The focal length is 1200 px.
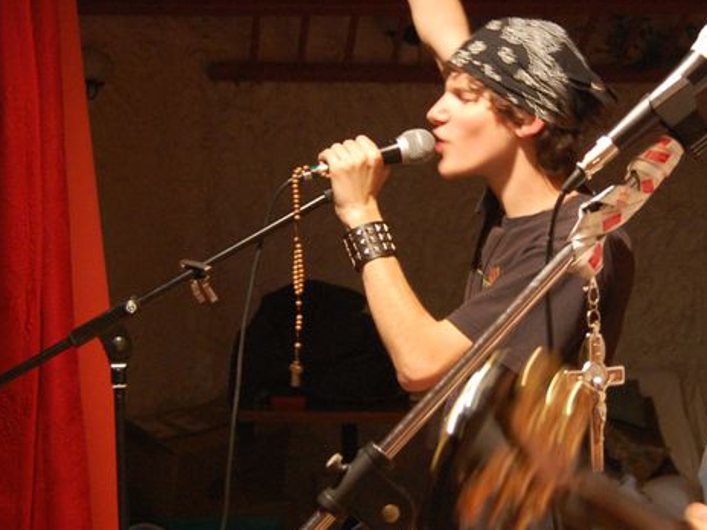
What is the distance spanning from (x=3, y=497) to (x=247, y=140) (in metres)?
3.47

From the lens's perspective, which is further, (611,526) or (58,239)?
(58,239)

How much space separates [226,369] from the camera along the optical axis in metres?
5.21

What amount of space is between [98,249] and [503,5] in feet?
9.75

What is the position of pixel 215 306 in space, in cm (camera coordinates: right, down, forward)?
(-59, 18, 525)

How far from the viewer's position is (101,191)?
508 centimetres

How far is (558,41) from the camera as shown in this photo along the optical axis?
1.81 m

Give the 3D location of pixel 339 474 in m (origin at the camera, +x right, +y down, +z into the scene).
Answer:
(-0.01, 0.19, 1.14)

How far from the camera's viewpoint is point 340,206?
173 centimetres

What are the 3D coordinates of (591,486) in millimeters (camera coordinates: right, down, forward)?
(162, 150, 817)

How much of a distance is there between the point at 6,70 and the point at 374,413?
8.33ft

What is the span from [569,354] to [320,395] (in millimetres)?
2906

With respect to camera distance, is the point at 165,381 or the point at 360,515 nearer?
the point at 360,515

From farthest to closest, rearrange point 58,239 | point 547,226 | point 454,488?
point 58,239
point 547,226
point 454,488

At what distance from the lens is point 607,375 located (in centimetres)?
129

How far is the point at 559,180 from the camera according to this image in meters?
1.77

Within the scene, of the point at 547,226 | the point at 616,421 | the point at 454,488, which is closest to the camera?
the point at 454,488

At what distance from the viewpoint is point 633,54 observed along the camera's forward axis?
520cm

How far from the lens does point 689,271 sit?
546 cm

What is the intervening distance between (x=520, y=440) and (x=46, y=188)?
1340 mm

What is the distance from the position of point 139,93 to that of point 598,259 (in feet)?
13.6

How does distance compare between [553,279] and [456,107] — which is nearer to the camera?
[553,279]

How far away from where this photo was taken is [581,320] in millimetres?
1537
